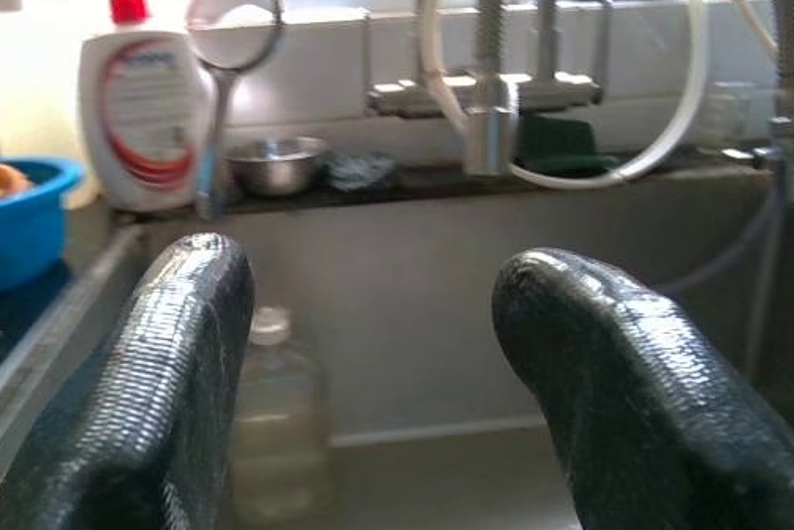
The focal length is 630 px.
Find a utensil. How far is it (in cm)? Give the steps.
Location: (269, 168)
Edges: (232, 171), (322, 163)
Span in the image = sqrt((322 - 232)**2 + (171 - 163)**2) = 90 px
Physical span ~ 7.1 cm
Depth = focal length * physical span / span in the image = 630 * 7.1 / 90 = 49.7 cm
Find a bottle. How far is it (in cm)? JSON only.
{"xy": [280, 470], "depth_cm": 49.5}
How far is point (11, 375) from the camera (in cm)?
27.0
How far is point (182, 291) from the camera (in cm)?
7.5
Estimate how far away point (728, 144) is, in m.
0.549
